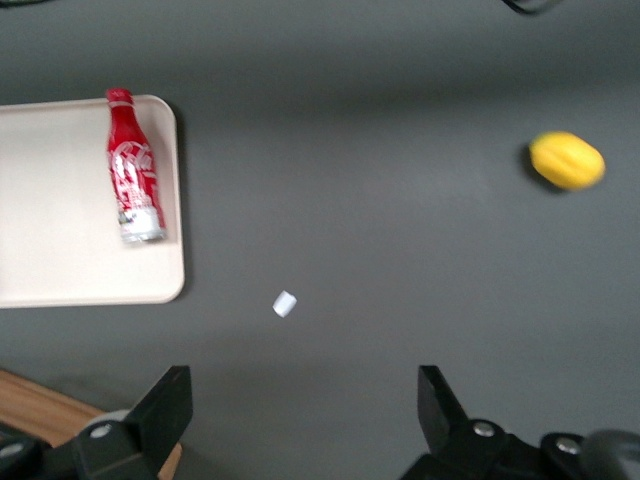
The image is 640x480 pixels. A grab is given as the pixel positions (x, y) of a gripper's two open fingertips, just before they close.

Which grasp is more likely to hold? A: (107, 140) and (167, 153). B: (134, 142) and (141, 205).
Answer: A

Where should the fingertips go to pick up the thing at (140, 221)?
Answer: [[107, 171], [166, 164]]

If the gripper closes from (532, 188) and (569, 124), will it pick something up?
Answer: Yes

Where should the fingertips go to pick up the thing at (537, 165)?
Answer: [[539, 132], [577, 194]]

